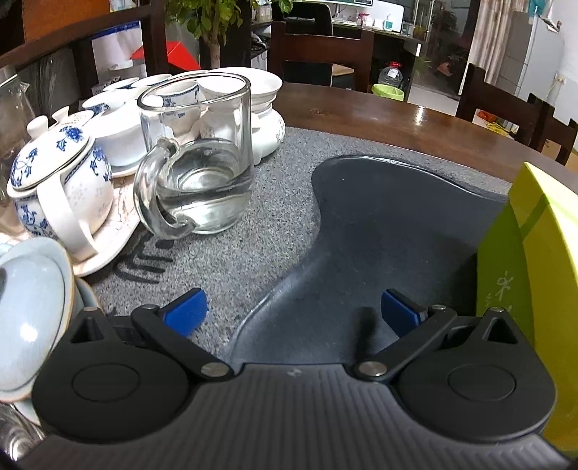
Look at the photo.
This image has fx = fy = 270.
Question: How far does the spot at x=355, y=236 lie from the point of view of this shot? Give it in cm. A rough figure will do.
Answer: Approximately 20 cm

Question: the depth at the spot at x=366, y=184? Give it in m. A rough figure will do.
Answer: Approximately 0.24 m

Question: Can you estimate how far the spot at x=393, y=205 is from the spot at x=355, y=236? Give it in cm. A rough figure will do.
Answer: Approximately 6 cm

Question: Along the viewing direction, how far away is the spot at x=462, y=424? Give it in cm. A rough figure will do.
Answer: Approximately 4 cm

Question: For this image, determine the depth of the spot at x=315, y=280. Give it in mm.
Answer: Approximately 170 mm

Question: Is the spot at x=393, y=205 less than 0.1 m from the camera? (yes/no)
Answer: No

